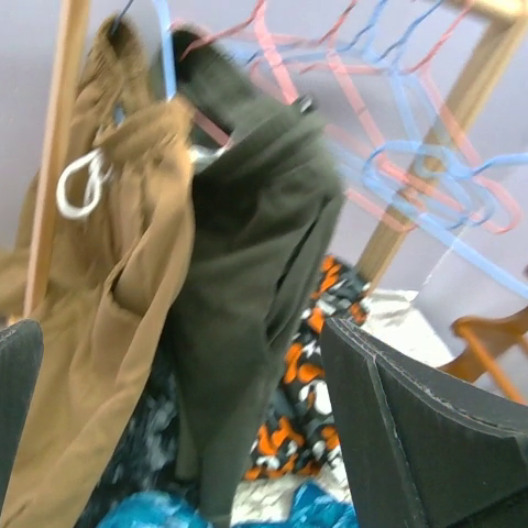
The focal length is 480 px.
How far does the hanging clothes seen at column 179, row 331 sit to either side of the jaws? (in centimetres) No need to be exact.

2 centimetres to the left

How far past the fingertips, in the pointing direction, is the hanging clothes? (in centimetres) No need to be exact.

20 centimetres

